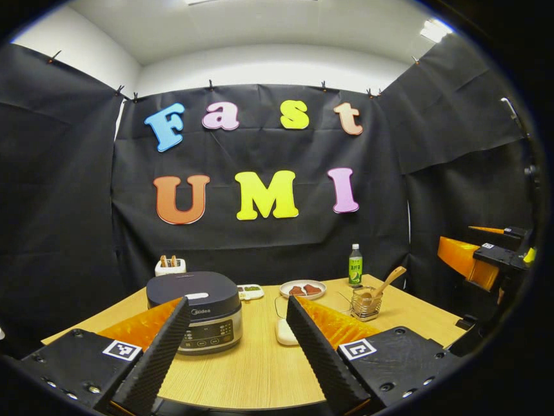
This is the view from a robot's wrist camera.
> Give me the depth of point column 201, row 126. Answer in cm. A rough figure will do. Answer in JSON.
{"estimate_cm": 111}
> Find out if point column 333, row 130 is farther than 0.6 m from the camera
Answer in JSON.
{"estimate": true}
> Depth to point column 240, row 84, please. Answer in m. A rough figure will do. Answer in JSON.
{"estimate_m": 1.26}
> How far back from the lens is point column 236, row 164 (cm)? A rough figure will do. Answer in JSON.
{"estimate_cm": 113}
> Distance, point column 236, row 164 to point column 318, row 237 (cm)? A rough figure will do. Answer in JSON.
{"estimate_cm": 65}
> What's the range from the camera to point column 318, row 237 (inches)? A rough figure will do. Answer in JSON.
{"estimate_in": 45}
